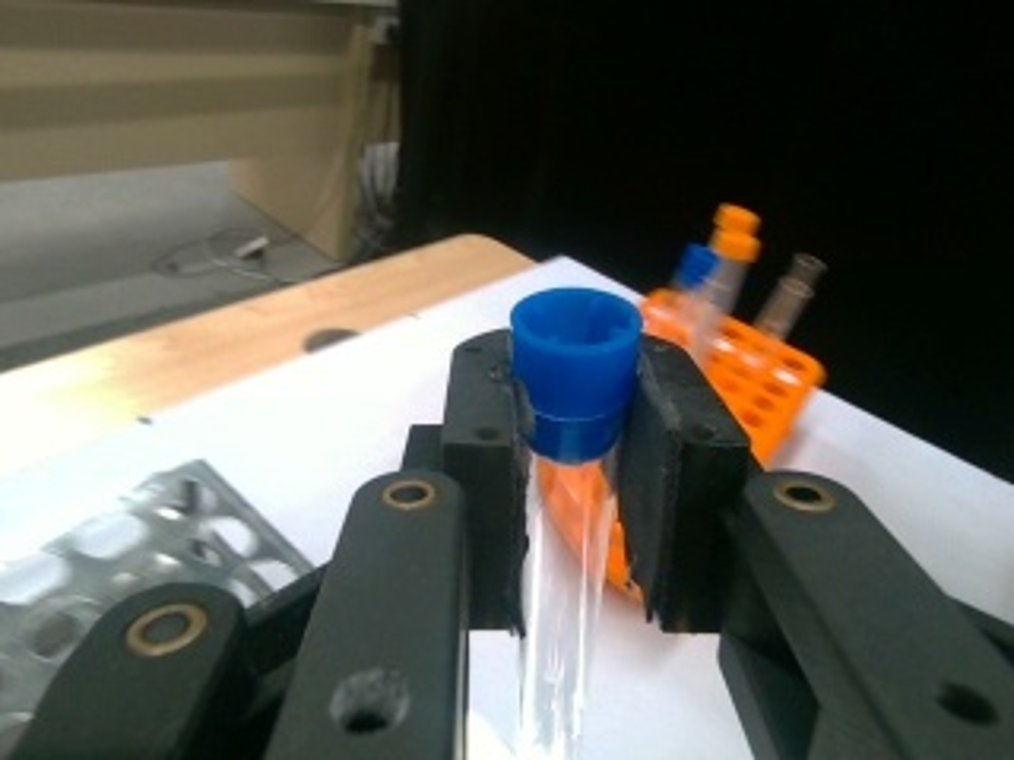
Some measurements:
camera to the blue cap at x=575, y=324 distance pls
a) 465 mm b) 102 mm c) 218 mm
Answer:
b
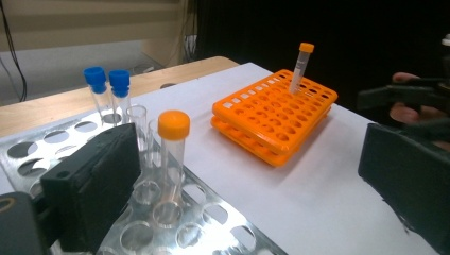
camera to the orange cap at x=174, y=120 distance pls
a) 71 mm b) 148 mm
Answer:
b
